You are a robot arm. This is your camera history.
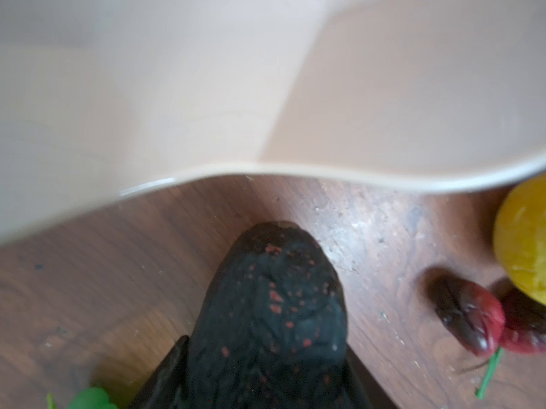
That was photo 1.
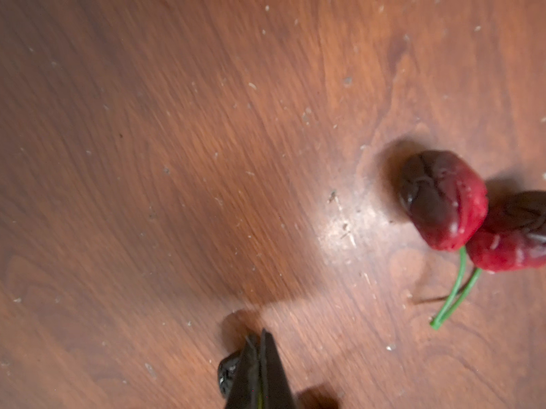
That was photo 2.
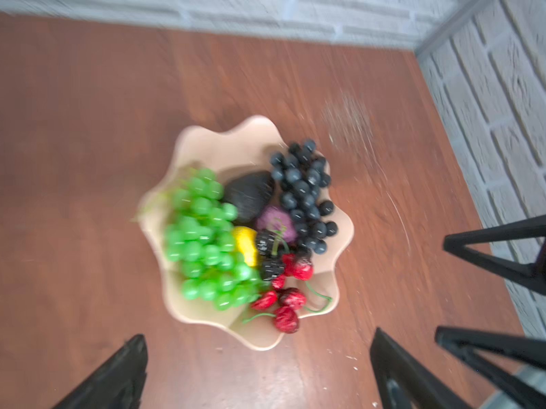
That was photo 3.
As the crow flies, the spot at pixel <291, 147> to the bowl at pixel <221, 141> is 3.5 inches.
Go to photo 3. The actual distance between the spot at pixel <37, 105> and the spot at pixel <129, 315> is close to 10.1 inches.
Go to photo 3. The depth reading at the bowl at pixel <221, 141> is 11.4 inches.
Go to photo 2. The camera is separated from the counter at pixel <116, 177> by 3.6 inches.
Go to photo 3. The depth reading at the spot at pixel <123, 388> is 2.9 inches.
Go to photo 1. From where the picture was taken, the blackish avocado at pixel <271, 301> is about 2.6 inches away.
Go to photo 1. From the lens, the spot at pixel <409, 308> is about 4.8 inches away.
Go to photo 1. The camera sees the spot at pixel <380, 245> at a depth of 4.4 inches.
